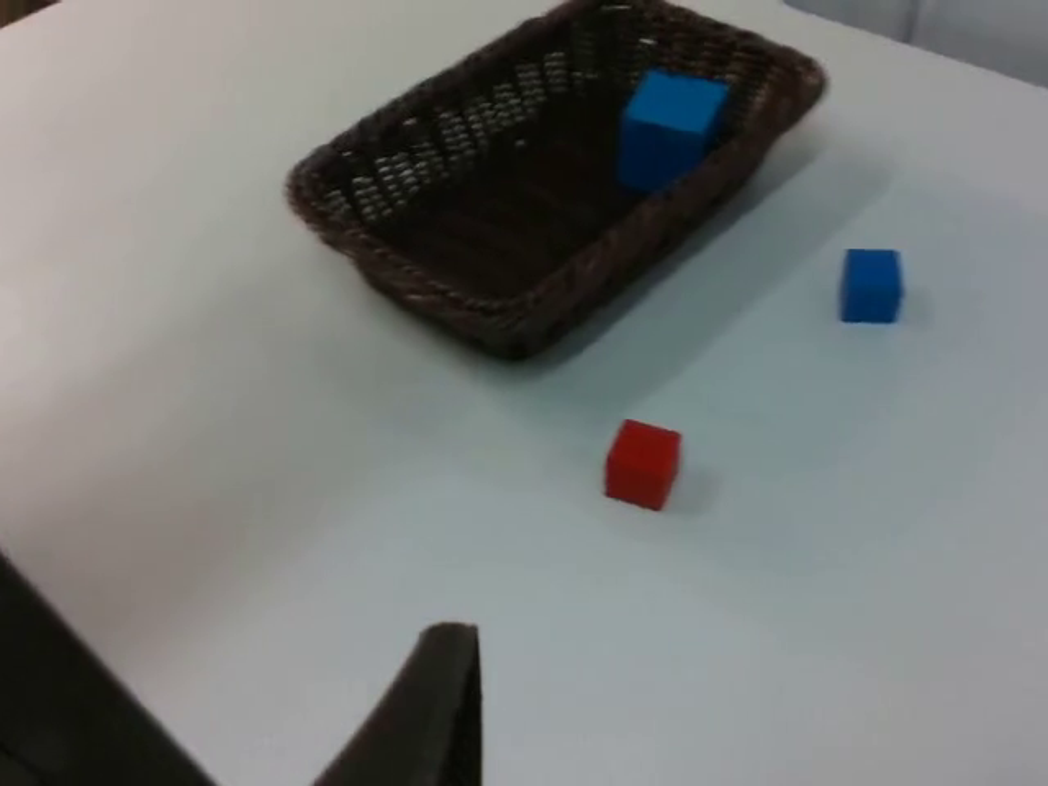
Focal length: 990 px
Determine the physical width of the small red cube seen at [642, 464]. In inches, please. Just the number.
1.3
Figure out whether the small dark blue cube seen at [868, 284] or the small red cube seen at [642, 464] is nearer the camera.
small red cube
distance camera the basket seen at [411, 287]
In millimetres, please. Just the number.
500
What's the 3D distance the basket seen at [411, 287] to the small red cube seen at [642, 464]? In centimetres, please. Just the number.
14.8
